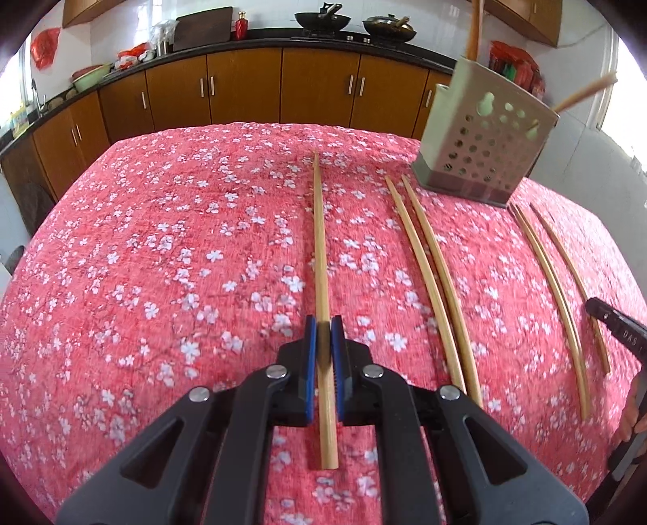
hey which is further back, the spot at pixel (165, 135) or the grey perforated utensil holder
the spot at pixel (165, 135)

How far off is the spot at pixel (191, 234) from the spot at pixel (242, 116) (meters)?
1.264 meters

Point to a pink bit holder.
no pink bit holder in view

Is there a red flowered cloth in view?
yes

